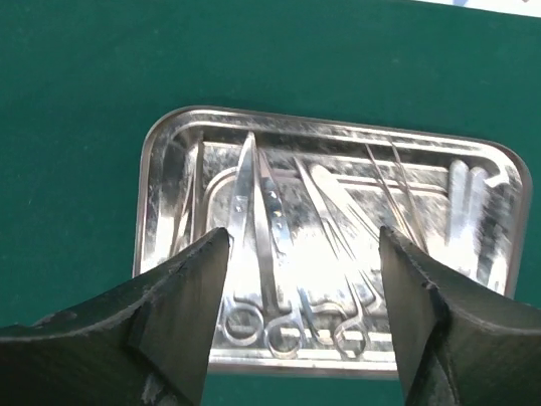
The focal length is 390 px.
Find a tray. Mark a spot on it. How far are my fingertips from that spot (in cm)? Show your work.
Where the fingertips would meet: pixel (304, 232), depth ≈ 14.8 cm
Tray: pixel (464, 207), depth ≈ 26.3 cm
Forward = object depth - fingertip depth = 26.3 - 14.8 = 11.5 cm
Right of the fingertips ≈ 10.1 cm
Down from the fingertips ≈ 0.2 cm
Distance = sqrt(forward^2 + right^2 + down^2) = sqrt(11.5^2 + 10.1^2 + 0.2^2) = 15.3 cm
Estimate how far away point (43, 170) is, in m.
0.230
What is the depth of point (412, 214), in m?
0.260
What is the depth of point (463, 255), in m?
0.268
